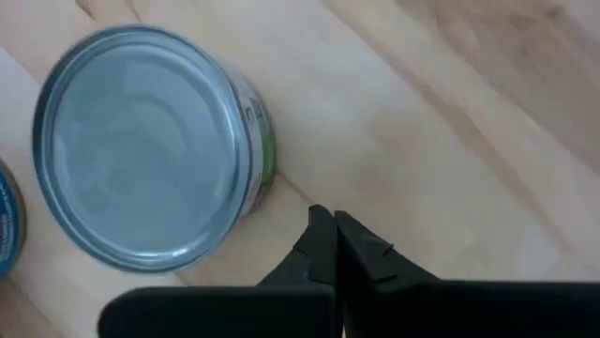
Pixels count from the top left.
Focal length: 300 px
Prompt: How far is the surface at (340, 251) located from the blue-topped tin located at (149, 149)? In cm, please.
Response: Estimated: 6.7 cm.

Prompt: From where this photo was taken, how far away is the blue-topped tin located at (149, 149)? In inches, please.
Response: Approximately 3.8 in.

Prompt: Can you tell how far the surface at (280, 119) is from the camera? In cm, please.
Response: The surface at (280, 119) sits about 12.4 cm away.

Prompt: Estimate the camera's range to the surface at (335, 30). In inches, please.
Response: I'd estimate 4.6 in.

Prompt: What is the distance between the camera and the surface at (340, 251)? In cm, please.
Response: The camera is 8.3 cm from the surface at (340, 251).

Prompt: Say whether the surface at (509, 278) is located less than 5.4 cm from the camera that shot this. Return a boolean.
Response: false

